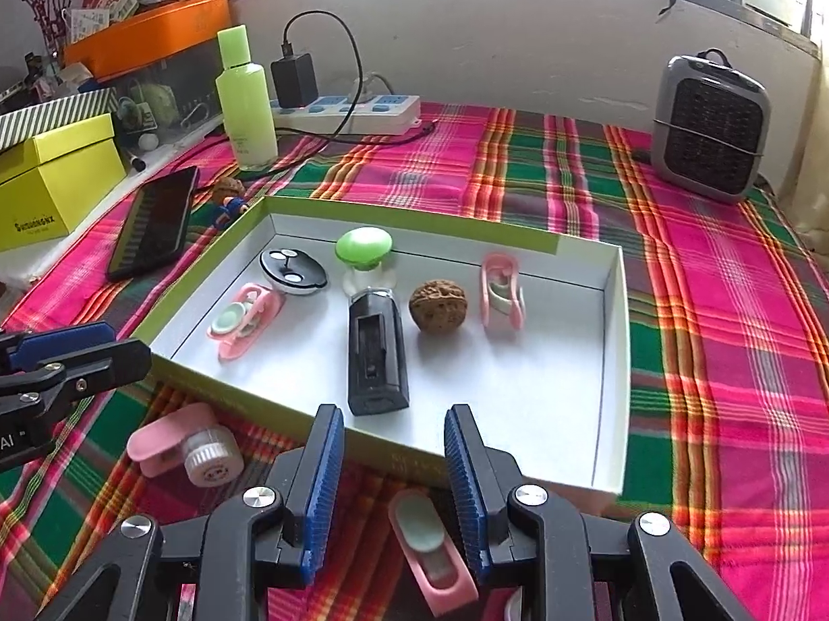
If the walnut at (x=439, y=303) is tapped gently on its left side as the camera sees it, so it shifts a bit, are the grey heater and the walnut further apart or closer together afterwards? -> closer together
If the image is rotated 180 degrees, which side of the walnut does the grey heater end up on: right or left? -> left
